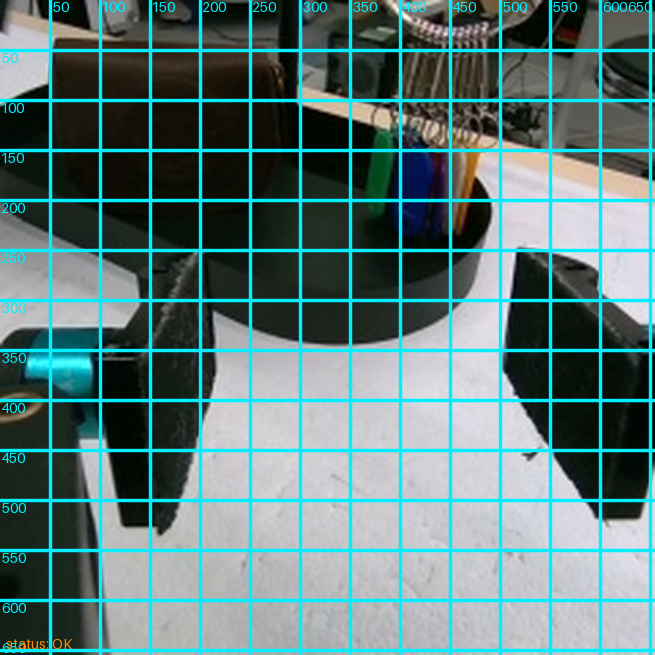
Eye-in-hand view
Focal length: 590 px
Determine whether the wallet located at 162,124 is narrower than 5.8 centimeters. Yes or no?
No
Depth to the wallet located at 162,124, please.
It's roughly 28.2 centimeters from the lens.
